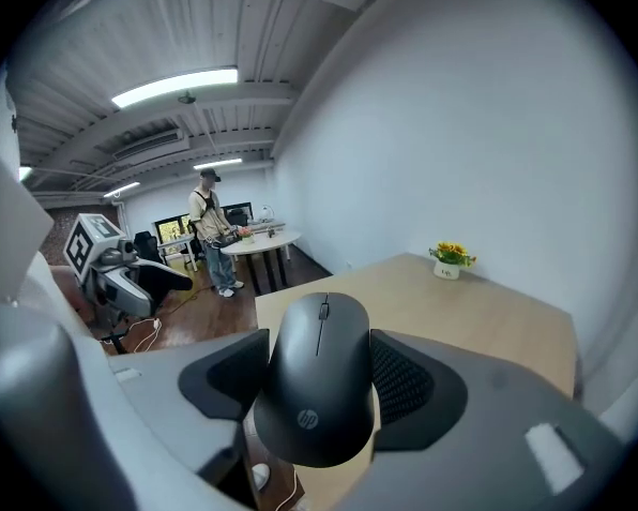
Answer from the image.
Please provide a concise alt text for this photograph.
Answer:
A gripper holds a dark HP computer mouse near a wooden table in an office, with a person standing in the background.
What's the camera's distance to the black computer mouse at (323, 380)?
Answer:
Roughly 0.07 metres.
I'd like to know which is nearer the camera: point (318, 125) or point (241, 269).
Answer:
Point (318, 125).
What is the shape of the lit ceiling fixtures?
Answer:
The lit ceiling fixtures are long, narrow strips.
nearer the camera? the person at (209, 239) or point (193, 160)
Answer:
The person at (209, 239).
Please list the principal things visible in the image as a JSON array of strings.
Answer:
["computer mouse", "gripper jaws", "wooden table", "potted yellow flowers", "person wearing a cap", "white table", "cube with black-and-white markers", "ceiling lights", "cables"]
Is the camera more than 2 metres away from point (399, 148)?
Answer:
No.
